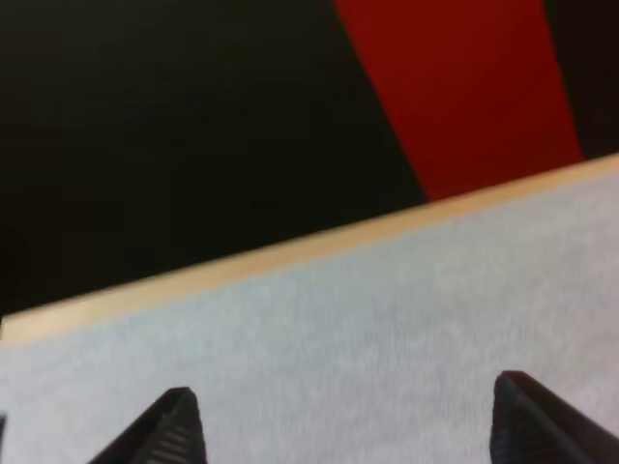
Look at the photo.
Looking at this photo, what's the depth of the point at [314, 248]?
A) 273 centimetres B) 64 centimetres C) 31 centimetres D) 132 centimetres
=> B
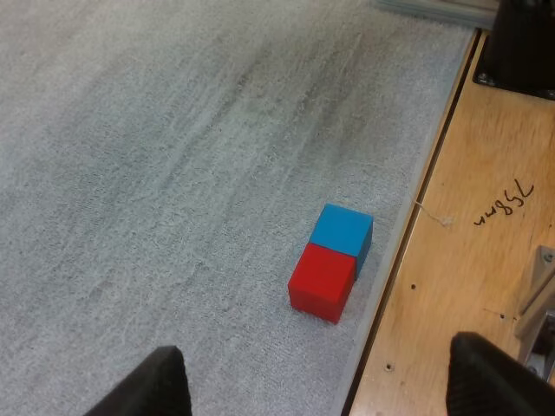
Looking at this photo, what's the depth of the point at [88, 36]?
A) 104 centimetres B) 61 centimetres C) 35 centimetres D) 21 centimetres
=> B
